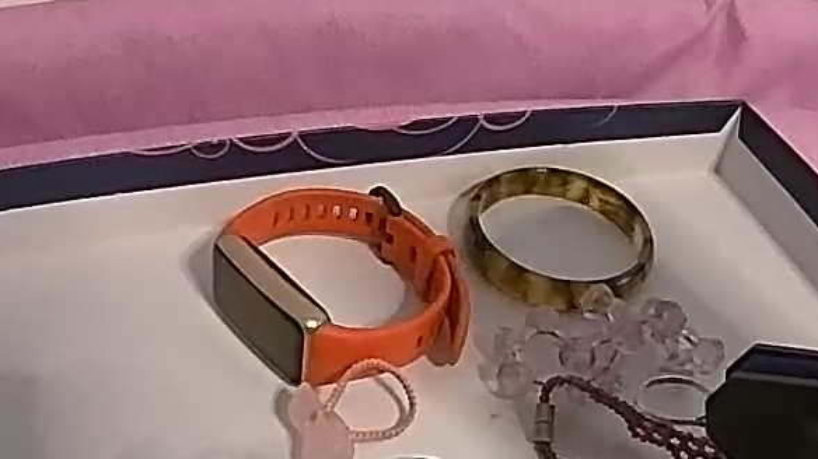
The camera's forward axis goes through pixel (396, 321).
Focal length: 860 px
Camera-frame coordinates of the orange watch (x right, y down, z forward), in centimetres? (-3.2, 0.8, 21.0)
